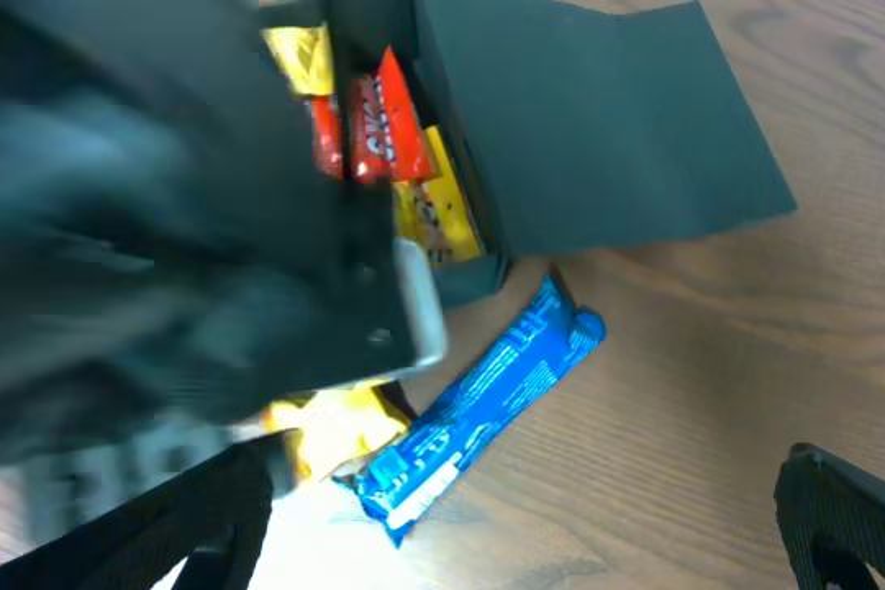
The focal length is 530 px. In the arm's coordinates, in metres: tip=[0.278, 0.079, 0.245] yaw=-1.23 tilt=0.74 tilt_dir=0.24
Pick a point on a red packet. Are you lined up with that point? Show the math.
Red packet: pixel (407, 141)
Going straight down, the gripper lands at: (482, 467)
Gap right in the image ≈ -0.053 m
Gap up in the image ≈ 0.194 m
Image right, in the arm's axes = (cos(yaw), sin(yaw)) = (cos(-1.23), sin(-1.23)) = (0.334, -0.942)
Image up, in the arm's axes = (-sin(yaw), cos(yaw)) = (0.942, 0.334)
Move = gap right × image right + gap up × image up = -0.053 × (0.334, -0.942) + 0.194 × (0.942, 0.334) = (0.165, 0.115) m
Target = tip + move = (0.278, 0.079) + (0.165, 0.115) = (0.443, 0.194) m
Length of the move = √(0.165² + 0.115²) = 0.201 m
Lined up (within 0.02 m)? 0.201 ≥ 0.02, so no
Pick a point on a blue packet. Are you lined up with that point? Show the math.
Blue packet: pixel (551, 336)
Going straight down, the gripper lands at: (482, 467)
Gap right in the image ≈ 0.038 m
Gap up in the image ≈ 0.075 m
Image right, in the arm's axes = (cos(yaw), sin(yaw)) = (cos(-1.23), sin(-1.23)) = (0.334, -0.942)
Image up, in the arm's axes = (-sin(yaw), cos(yaw)) = (0.942, 0.334)
Move = gap right × image right + gap up × image up = 0.038 × (0.334, -0.942) + 0.075 × (0.942, 0.334) = (0.083, -0.011) m
Target = tip + move = (0.278, 0.079) + (0.083, -0.011) = (0.361, 0.068) m
Length of the move = √(0.083² + (-0.011)²) = 0.084 m
Lined up (within 0.02 m)? 0.084 ≥ 0.02, so no
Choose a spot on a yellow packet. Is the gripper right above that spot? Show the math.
Yellow packet: pixel (300, 46)
Going straight down, the gripper lands at: (482, 467)
Gap right in the image ≈ -0.115 m
Gap up in the image ≈ 0.236 m
Image right, in the arm's axes = (cos(yaw), sin(yaw)) = (cos(-1.23), sin(-1.23)) = (0.334, -0.942)
Image up, in the arm's axes = (-sin(yaw), cos(yaw)) = (0.942, 0.334)
Move = gap right × image right + gap up × image up = -0.115 × (0.334, -0.942) + 0.236 × (0.942, 0.334) = (0.184, 0.187) m
Target = tip + move = (0.278, 0.079) + (0.184, 0.187) = (0.462, 0.266) m
Length of the move = √(0.184² + 0.187²) = 0.262 m
Lined up (within 0.02 m)? 0.262 ≥ 0.02, so no
